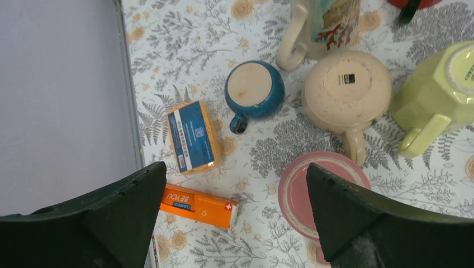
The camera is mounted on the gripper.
If the pink mug seen at column 296, row 192 were moved slightly leftward in the frame, would it get farther from the yellow sponge in the image?
A. yes
B. no
B
Would a hand coming straight in from the left edge of the frame pass the yellow sponge's horizontal position before reaching the beige mug seen at column 346, row 84's?
A. no
B. yes
B
From the camera's viewpoint, would 'go right of the small blue mug seen at column 254, row 89' be a good hint for finding the beige mug seen at column 346, row 84?
A. yes
B. no
A
Rebuilding this photo as paper cutout layers, should the beige mug seen at column 346, row 84 be placed behind the yellow sponge?
A. yes
B. no
B
